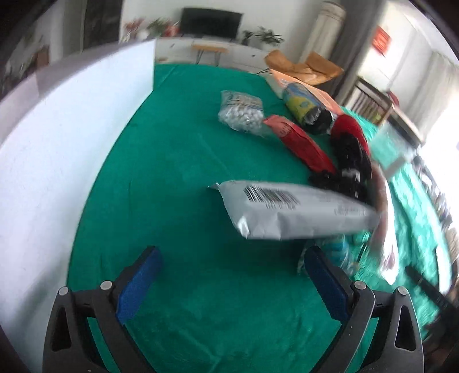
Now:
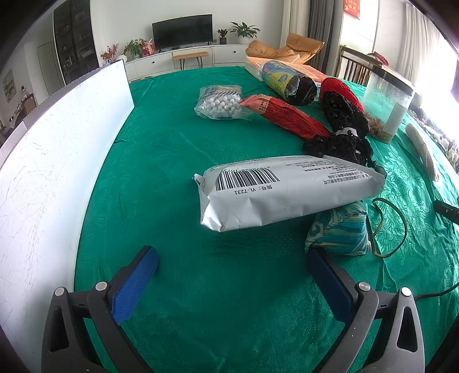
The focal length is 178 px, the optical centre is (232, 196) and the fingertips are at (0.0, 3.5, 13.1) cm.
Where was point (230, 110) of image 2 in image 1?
[251, 125]
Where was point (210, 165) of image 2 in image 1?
[227, 176]
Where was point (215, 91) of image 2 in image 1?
[241, 101]
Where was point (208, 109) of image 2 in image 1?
[230, 117]
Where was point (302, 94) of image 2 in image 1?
[318, 125]
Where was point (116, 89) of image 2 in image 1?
[140, 69]
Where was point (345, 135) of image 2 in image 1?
[350, 178]
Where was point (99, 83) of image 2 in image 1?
[127, 59]
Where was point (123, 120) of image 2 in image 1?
[139, 103]
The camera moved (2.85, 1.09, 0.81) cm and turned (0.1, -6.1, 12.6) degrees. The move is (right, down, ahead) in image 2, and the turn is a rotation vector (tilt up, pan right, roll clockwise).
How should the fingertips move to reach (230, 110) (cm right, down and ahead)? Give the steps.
Same point in image 1: (251, 125)
Lens distortion: small
Corrected for the turn = (251, 125) rotated by (-0.1, 6.1, -12.6) degrees = (254, 120)
Disparity in x = 254 − 230 = 24 px
Pixels from centre = 254 − 232 = 22 px
Depth = (focal length × move right − pixels from centre × move ahead) / disparity = (178 × 2.85 − 22 × 0.81) / 24 = (507.3 − 17.82) / 24 = 489.48 / 24 = 20.4 cm
Right of the camera ≈ -0.2 cm
Down from the camera ≈ -10.7 cm
From the fingertips = (right, down, depth) − fingertips = (-0.2, -10.7, 20.4) − (0.0, 3.5, 13.1) = (-0.2, -14.2, 7.3) cm
Would closing now pinch that exact spot? no
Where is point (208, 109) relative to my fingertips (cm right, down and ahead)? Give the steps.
Same point in image 1: (230, 117)
Lens distortion: small
Corrected for the turn = (230, 117) rotated by (-0.1, 6.1, -12.6) degrees = (232, 118)
Disparity in x = 232 − 208 = 24 px
Pixels from centre = 232 − 232 = 0 px
Depth = (focal length × move right − pixels from centre × move ahead) / disparity = (178 × 2.85 − 0 × 0.81) / 24 = (507.3 − 0) / 24 = 507.3 / 24 = 21.1 cm
Right of the camera ≈ -3.1 cm
Down from the camera ≈ -11.4 cm
From the fingertips = (right, down, depth) − fingertips = (-3.1, -11.4, 21.1) − (0.0, 3.5, 13.1) = (-3.1, -14.9, 8.0) cm
Would closing now pinch that exact spot? no
